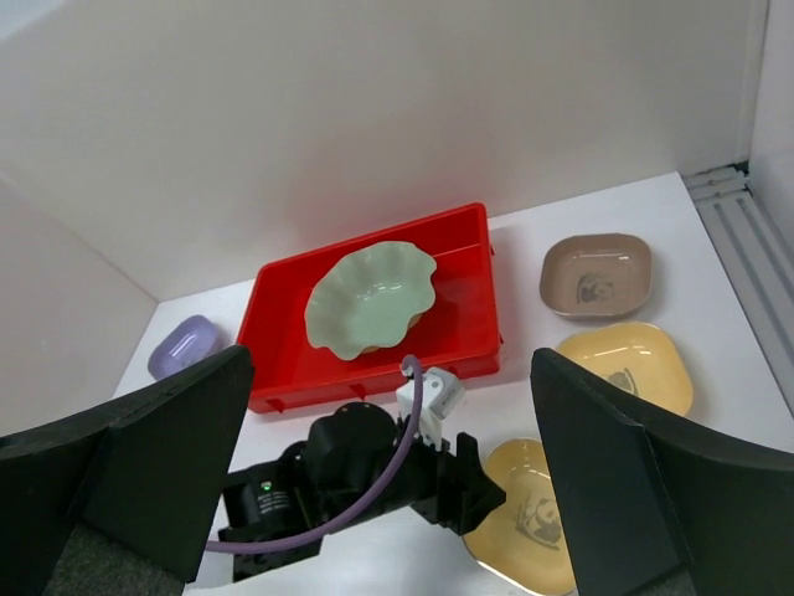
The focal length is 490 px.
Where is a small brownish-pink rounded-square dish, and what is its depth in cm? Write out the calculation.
Pixel: (597, 276)
Edge pixels: (541, 276), (651, 276)
Size in the image = 651 - 541 = 110 px
Physical size: about 14.5 cm
Distance = focal length * physical size / size in the image = 490 * 14.5 / 110 = 64.6 cm
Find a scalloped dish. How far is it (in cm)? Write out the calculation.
Pixel: (376, 292)
Edge pixels: (328, 347), (416, 247)
Size in the image = sqrt((416 - 328)^2 + (347 - 247)^2) = 133 px
Physical size: about 21.0 cm
Distance = focal length * physical size / size in the image = 490 * 21.0 / 133 = 77.4 cm
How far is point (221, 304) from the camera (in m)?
1.024
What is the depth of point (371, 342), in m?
0.748
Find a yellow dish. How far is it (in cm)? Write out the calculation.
Pixel: (633, 354)
Edge pixels: (587, 332), (692, 384)
Size in the image = sqrt((692 - 587)^2 + (384 - 332)^2) = 117 px
Physical size: about 13.1 cm
Distance = focal length * physical size / size in the image = 490 * 13.1 / 117 = 54.9 cm
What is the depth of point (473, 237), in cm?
81.9
